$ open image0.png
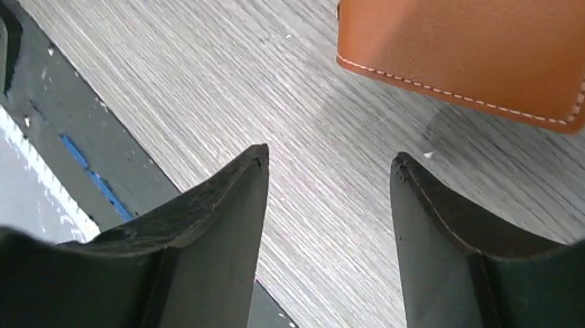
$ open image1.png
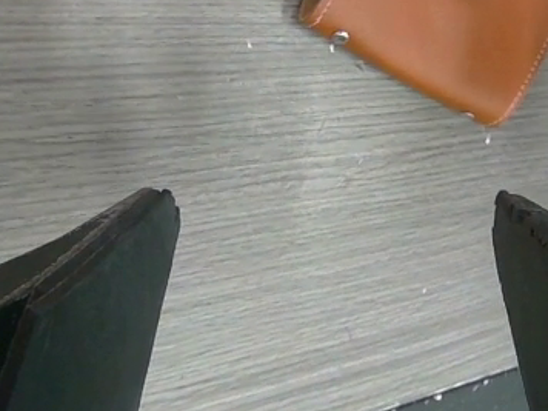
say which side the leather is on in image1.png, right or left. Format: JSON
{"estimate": "right"}

